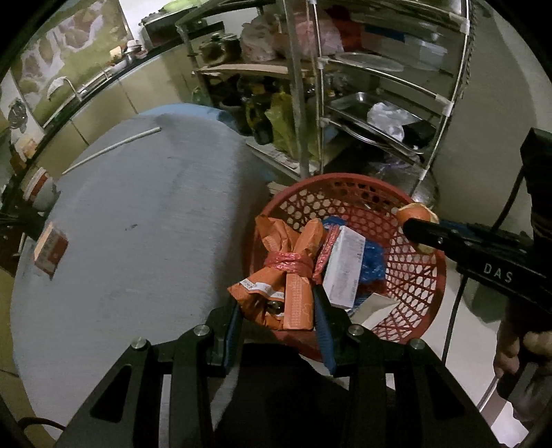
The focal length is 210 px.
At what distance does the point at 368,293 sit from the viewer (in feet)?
0.921

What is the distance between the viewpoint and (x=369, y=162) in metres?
0.630

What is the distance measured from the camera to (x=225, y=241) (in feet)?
0.633

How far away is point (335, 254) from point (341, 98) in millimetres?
509

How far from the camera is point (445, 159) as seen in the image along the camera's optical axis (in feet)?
1.942

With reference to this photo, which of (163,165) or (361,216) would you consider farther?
(361,216)

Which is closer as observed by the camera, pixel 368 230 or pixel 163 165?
pixel 163 165

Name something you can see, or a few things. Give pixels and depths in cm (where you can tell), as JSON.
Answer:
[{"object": "white stick", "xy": [113, 146], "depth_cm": 37.3}, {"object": "kitchen counter", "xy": [86, 90]}, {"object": "red mesh basket", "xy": [424, 261]}, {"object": "white box", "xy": [345, 265], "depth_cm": 26.1}, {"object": "grey-blue cloth", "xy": [138, 224], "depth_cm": 22.1}, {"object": "small red carton", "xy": [50, 250]}]

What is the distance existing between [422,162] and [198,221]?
47.3 centimetres

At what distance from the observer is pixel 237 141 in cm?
26.2

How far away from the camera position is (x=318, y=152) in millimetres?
637

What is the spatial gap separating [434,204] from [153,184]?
2.587 ft

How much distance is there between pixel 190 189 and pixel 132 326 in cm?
16.6

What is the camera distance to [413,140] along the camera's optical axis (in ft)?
1.247

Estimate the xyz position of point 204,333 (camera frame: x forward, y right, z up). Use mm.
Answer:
(75, -28, -39)

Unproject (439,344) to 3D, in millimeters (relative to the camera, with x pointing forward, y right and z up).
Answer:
(505, 573, -377)

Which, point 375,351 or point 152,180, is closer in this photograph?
point 375,351

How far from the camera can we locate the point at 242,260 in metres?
0.215
